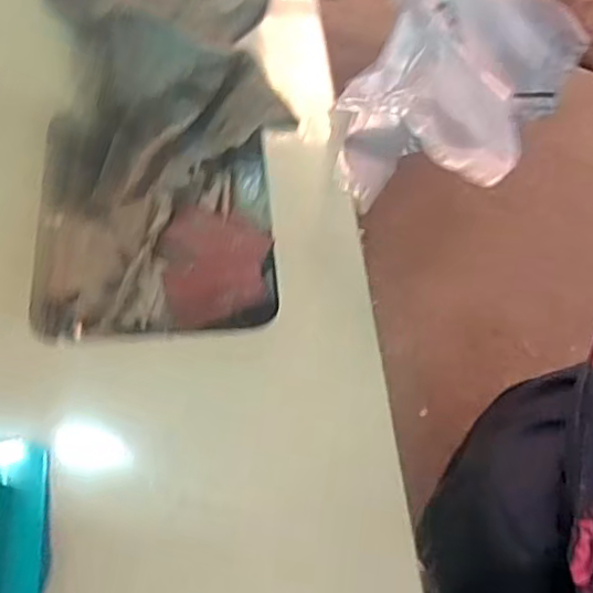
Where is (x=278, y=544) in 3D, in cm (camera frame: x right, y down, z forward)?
(-1.0, 13.1, 39.1)

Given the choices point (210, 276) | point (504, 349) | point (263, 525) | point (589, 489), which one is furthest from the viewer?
point (504, 349)

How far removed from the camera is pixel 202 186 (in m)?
0.519

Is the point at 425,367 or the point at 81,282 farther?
the point at 425,367

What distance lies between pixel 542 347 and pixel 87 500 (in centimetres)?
126.9

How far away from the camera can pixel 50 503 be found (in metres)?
0.391

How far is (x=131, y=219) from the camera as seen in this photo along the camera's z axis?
501 mm

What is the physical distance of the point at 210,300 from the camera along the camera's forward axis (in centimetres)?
47.1

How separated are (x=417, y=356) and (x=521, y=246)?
33.3 centimetres

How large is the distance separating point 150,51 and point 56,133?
93 mm

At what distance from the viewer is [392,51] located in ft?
1.750

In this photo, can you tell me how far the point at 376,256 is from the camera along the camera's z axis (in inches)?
62.76

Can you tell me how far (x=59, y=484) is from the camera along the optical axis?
0.395m

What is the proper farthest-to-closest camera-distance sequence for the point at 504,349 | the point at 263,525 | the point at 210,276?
the point at 504,349 > the point at 210,276 > the point at 263,525

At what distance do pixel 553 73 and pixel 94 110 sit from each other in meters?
0.350

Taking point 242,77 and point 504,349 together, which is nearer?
point 242,77

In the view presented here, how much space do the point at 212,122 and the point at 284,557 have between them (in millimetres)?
303

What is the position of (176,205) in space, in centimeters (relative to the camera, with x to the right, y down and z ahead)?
(-9.0, -6.9, 51.2)

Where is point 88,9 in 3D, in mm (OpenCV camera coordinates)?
(-156, -215, 494)

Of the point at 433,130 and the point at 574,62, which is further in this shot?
the point at 574,62

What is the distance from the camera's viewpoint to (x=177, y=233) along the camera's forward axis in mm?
502

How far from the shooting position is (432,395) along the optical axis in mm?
1495

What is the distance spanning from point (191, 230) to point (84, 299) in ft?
0.292
